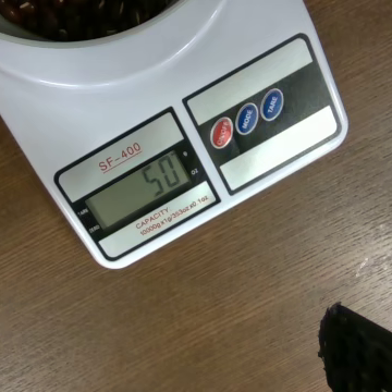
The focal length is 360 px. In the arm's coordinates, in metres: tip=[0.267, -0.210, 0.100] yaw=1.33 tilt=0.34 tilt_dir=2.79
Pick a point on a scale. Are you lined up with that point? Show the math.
Scale: pixel (270, 143)
Spot straight below the gripper: (153, 240)
Offset right in the picture: about 0.059 m
Offset up in the picture: about 0.052 m
Picture right, in the arm's axes = (cos(yaw), sin(yaw)) = (cos(1.33), sin(1.33)) = (0.238, 0.971)
Picture up, in the arm's axes = (-sin(yaw), cos(yaw)) = (-0.971, 0.238)
Move = offset right * picture right + offset up * picture up = 0.059 * (0.238, 0.971) + 0.052 * (-0.971, 0.238) = (-0.036, 0.070) m
Target = tip + move = (0.267, -0.210) + (-0.036, 0.070) = (0.231, -0.140) m
Length of the move = sqrt((-0.036)^2 + 0.070^2) = 0.079 m
Lined up (within 0.02 m)? 0.079 >= 0.02, so no
